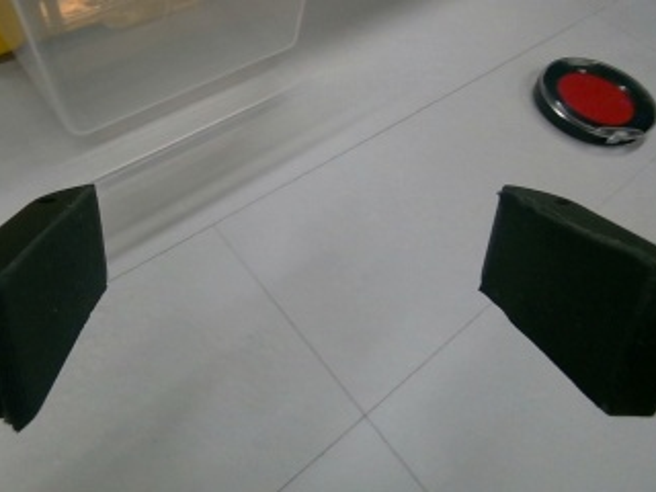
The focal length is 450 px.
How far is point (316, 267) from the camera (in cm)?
17.8
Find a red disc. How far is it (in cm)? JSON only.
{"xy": [593, 97], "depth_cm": 24.0}
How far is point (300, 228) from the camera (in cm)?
18.7
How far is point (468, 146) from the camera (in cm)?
22.3
